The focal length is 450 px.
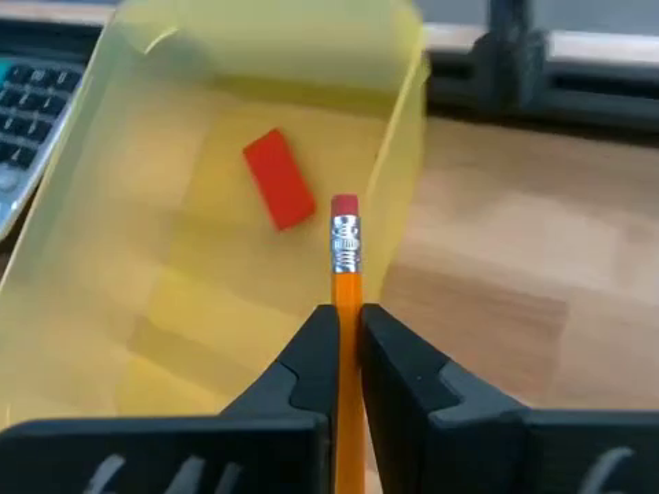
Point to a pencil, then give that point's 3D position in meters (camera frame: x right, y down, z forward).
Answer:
[343,254], at (0.003, 0.002, 0.103)

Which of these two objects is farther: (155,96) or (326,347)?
(155,96)

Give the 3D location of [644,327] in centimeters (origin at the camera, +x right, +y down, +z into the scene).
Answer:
(10.4, 2.7, 15.0)

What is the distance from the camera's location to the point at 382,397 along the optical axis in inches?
3.10

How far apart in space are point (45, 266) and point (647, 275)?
0.228 metres

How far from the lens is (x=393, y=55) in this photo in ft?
0.539

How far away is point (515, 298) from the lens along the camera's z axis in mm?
164

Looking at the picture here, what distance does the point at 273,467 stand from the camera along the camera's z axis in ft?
0.115

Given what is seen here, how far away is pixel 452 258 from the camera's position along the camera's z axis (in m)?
0.174

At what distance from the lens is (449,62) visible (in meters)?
0.173

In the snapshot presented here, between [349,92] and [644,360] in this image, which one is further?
[349,92]

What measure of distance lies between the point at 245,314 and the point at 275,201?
52 millimetres

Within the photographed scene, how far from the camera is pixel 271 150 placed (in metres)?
0.204

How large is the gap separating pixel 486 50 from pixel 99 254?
18.4 cm

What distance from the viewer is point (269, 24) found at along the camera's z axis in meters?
0.171

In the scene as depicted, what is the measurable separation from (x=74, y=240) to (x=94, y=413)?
8.2 cm

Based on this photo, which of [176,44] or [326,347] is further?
[176,44]

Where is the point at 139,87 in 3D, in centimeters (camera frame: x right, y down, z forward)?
(-8.5, -7.2, 19.5)
